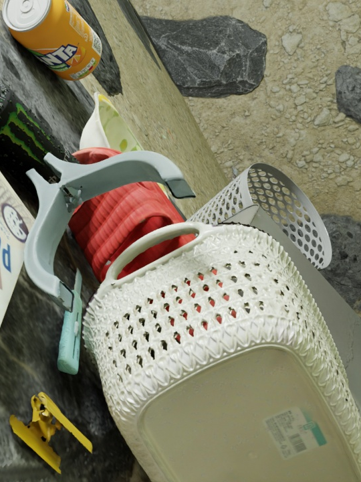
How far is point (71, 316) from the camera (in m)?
0.51
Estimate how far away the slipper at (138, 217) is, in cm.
57.6
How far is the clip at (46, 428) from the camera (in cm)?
39.1
